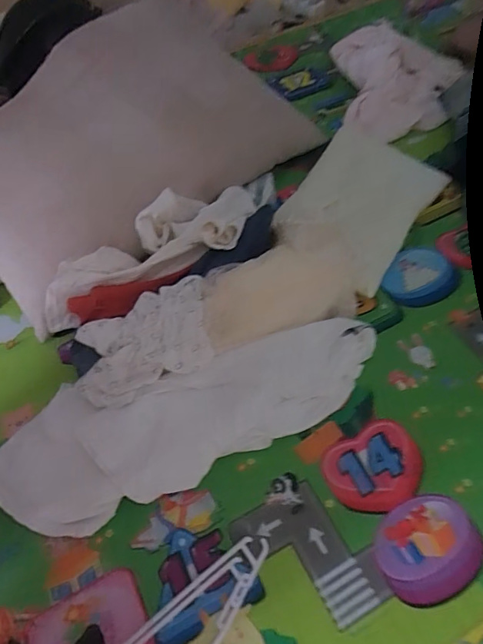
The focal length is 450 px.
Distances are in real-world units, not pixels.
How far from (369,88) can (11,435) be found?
1.028 metres

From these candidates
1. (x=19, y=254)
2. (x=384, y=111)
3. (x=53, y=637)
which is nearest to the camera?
(x=53, y=637)

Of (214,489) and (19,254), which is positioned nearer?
(214,489)

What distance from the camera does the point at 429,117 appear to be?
1.036 meters

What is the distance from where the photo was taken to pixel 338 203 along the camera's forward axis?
2.676 ft

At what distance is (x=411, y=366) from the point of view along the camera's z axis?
744 mm

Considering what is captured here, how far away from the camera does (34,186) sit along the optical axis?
0.852 m

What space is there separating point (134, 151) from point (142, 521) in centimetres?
67.0

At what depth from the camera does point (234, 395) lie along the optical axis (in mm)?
693

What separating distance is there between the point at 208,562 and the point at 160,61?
2.957 feet

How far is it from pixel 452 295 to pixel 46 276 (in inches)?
29.02

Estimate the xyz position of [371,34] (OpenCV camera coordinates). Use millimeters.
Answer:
(317, -702, 1102)

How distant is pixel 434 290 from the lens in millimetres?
815

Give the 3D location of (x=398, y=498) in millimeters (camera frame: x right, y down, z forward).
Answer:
(222, 250, 640)

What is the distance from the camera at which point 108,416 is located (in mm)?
669

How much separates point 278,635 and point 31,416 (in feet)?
1.583

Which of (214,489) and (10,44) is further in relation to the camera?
(10,44)

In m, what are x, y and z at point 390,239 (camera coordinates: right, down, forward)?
(0.269, -0.149, 0.815)

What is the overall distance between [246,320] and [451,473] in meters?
0.373

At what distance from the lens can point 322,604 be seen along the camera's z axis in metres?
0.584

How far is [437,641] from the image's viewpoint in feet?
1.817

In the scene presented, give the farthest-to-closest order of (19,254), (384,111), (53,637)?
(384,111) > (19,254) > (53,637)

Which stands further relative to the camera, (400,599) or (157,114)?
(157,114)
